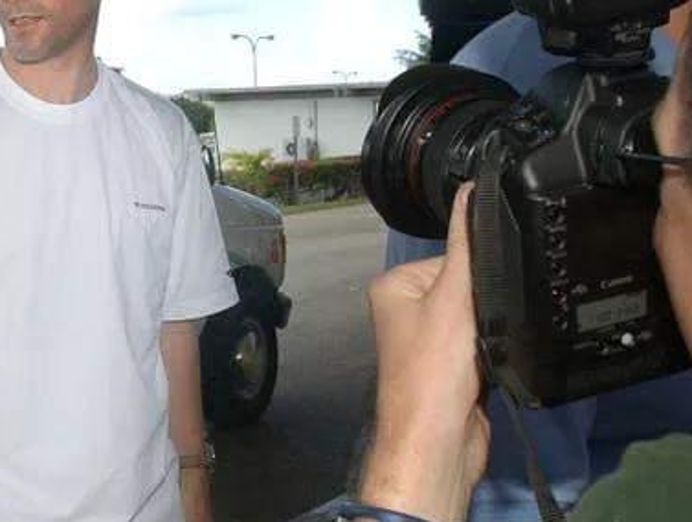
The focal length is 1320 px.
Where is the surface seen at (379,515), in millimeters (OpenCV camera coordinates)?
(31, 244, 1278)

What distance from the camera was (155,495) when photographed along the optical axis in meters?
2.46

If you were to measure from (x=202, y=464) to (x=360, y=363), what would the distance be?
787 centimetres

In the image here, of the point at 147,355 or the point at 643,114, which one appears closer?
the point at 643,114

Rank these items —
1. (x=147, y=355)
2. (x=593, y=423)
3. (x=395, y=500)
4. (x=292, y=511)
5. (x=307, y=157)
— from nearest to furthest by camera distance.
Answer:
1. (x=395, y=500)
2. (x=593, y=423)
3. (x=147, y=355)
4. (x=292, y=511)
5. (x=307, y=157)

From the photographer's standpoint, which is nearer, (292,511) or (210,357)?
(292,511)

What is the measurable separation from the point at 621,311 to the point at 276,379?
7767 millimetres

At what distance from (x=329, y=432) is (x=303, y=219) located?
819 inches

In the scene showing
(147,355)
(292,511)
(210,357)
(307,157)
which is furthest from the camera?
(307,157)

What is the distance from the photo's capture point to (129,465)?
240 cm

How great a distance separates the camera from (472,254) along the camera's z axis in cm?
129

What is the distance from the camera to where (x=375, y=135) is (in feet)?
5.21

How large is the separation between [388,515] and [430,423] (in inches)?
3.9

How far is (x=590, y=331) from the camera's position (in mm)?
1343

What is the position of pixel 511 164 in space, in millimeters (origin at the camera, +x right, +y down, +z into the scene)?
(162, -95, 1316)

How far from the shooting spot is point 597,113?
1351 mm

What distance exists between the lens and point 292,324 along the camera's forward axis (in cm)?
1248

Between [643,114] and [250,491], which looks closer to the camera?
[643,114]

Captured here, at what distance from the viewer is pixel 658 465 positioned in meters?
0.88

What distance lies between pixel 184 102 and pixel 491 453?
43844mm

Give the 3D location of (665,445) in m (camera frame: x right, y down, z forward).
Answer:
(0.21, 0.12, 0.90)

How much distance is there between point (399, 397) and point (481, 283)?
0.14 meters

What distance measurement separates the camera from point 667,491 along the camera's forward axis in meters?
0.86
